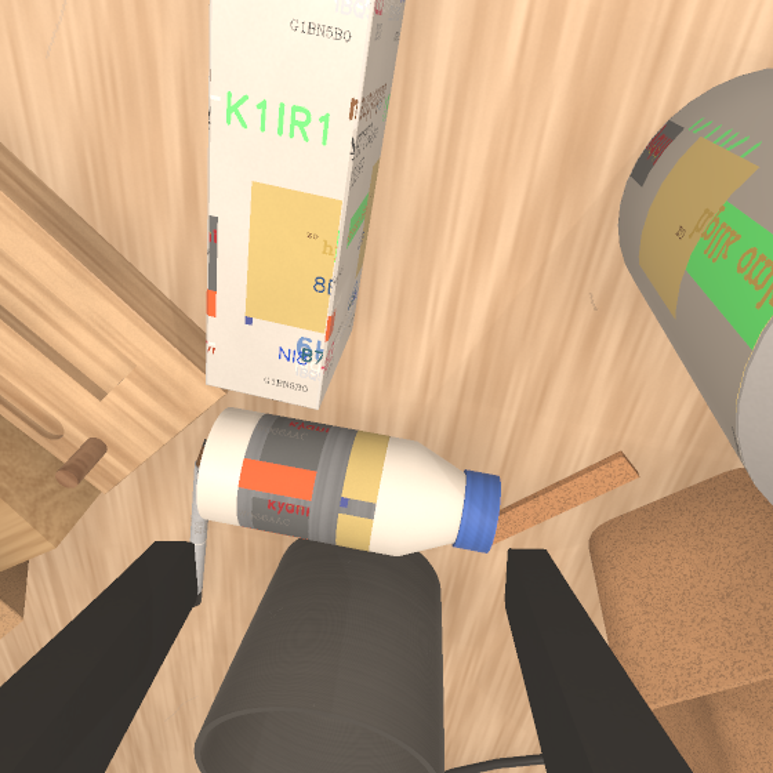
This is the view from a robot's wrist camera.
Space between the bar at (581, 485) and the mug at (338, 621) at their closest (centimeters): 2.7
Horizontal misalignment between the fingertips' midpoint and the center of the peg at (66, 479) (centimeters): 13.7
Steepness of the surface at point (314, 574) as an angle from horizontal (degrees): 85
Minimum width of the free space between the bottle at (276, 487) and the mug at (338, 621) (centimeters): 1.9
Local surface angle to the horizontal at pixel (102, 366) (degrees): 0
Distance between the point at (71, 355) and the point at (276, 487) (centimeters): 9.7
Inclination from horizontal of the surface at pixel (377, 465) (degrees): 67
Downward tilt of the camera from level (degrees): 57
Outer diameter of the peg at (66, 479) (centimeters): 0.9
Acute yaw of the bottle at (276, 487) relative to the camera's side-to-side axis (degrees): 7
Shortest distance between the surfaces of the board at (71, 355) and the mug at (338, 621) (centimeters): 7.7
